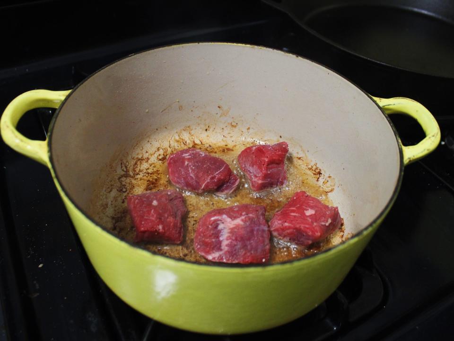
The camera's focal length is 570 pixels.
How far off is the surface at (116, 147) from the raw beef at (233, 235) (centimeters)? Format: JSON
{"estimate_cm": 15.3}
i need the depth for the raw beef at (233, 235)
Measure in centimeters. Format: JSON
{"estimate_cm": 43.9}
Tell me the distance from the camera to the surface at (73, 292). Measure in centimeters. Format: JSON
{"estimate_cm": 42.4}
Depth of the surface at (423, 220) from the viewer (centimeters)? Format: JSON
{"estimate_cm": 49.5}
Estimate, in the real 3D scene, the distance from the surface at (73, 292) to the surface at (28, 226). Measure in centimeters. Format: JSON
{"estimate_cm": 7.4}
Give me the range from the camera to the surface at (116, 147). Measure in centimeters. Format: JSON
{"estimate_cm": 52.4}
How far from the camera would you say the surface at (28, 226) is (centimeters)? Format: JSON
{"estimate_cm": 46.1}
